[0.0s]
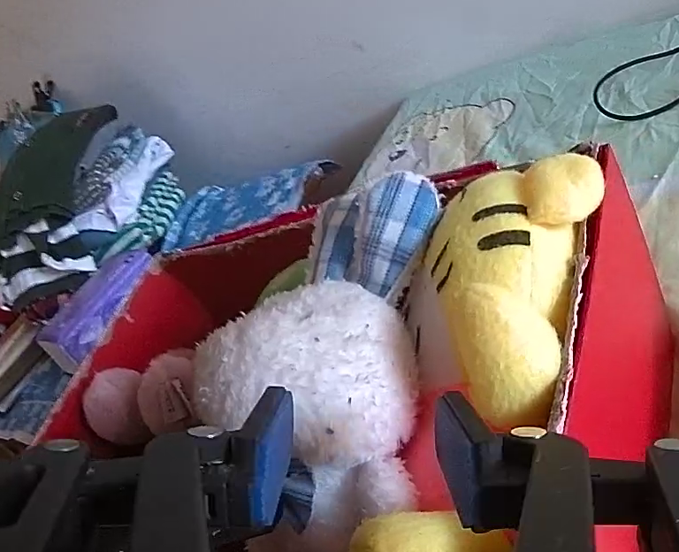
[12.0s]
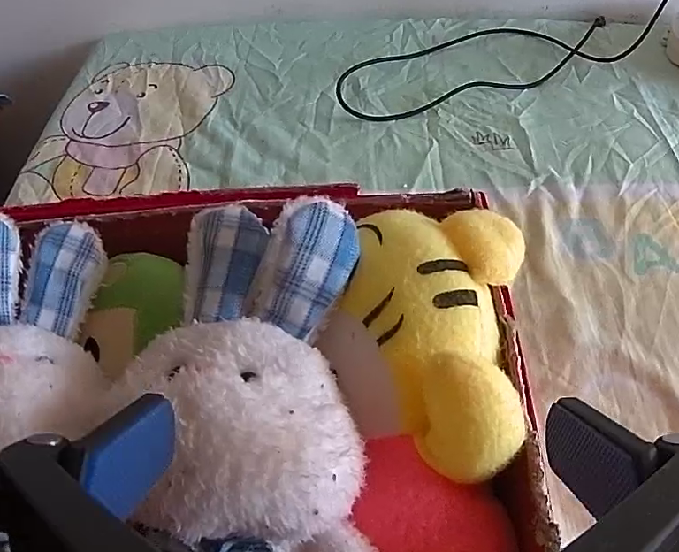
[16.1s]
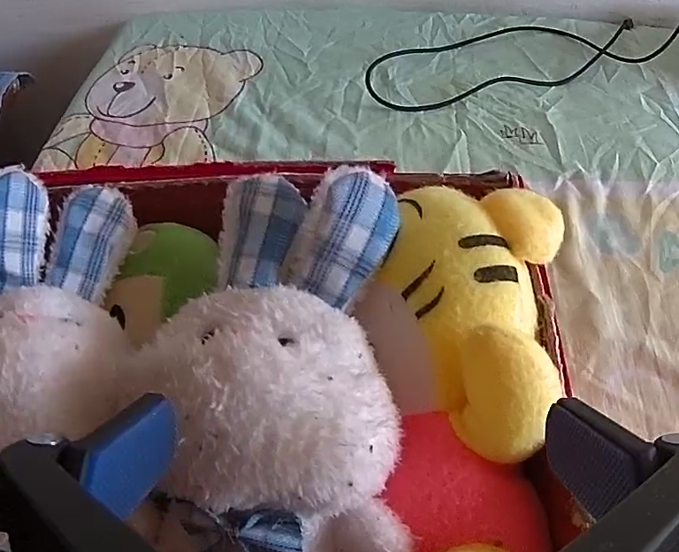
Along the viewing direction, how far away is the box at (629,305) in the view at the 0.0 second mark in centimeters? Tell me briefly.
About 23.4cm from the camera.
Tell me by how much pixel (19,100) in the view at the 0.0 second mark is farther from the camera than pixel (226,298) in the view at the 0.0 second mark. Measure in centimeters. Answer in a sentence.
It's 65.1cm farther away.
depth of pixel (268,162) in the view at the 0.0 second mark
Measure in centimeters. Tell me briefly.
Estimated at 93.6cm.
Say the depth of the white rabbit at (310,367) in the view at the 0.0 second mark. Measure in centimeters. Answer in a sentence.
I'd estimate 20.1cm.
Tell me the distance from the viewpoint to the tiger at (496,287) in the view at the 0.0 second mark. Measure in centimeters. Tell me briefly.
Somewhere near 19.3cm.
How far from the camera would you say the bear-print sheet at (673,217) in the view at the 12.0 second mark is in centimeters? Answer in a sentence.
The depth is 43.5cm.
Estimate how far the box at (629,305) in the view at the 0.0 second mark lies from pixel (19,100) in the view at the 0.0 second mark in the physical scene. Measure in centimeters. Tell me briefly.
About 113.4cm apart.
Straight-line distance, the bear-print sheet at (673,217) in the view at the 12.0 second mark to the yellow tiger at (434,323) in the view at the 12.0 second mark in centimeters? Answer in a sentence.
I get 31.3cm.
